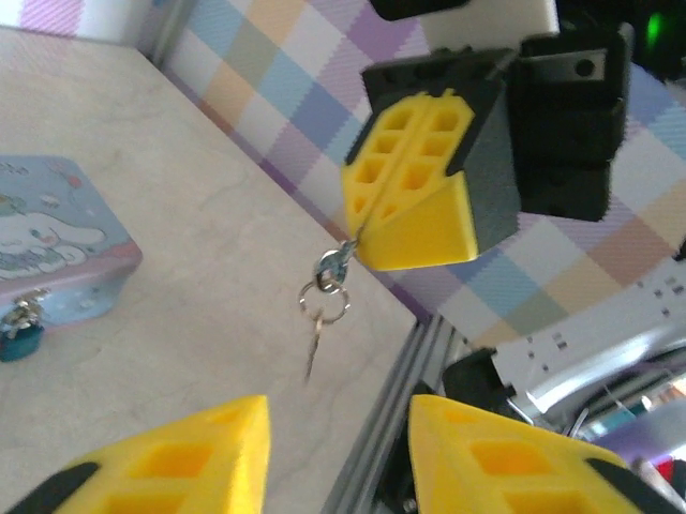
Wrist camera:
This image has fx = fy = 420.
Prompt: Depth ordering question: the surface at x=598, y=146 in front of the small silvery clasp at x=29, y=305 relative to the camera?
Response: yes

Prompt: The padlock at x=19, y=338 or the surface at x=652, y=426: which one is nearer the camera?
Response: the padlock at x=19, y=338

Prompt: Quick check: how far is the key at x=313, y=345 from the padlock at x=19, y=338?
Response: 29.2 centimeters

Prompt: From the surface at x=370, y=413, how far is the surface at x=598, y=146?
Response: 42.1 centimeters

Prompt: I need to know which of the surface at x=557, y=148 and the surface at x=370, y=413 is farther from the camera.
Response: the surface at x=370, y=413

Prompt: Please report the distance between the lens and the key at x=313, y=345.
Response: 50.6 centimeters

